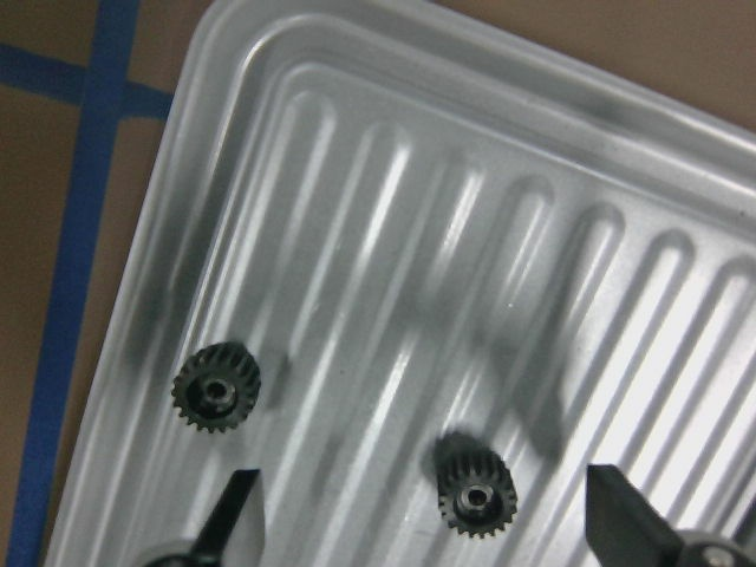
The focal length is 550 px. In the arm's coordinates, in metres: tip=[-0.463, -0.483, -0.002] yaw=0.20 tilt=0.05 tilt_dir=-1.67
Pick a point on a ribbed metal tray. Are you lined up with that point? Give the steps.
Ribbed metal tray: pixel (354, 142)
Going straight down, the gripper lands at: (421, 484)
Offset right in the picture ~ -0.017 m
Offset up in the picture ~ 0.097 m
Picture right, in the arm's axes = (cos(yaw), sin(yaw)) = (cos(0.20), sin(0.20)) = (0.980, 0.199)
Picture up, in the arm's axes = (-sin(yaw), cos(yaw)) = (-0.199, 0.980)
Move = offset right * picture right + offset up * picture up = -0.017 * (0.980, 0.199) + 0.097 * (-0.199, 0.980) = (-0.036, 0.092) m
Goal = tip + move = (-0.463, -0.483) + (-0.036, 0.092) = (-0.499, -0.391) m
Length of the move = sqrt((-0.036)**2 + 0.092**2) = 0.099 m
Lined up (within 0.02 m)? 0.099 >= 0.02, so no
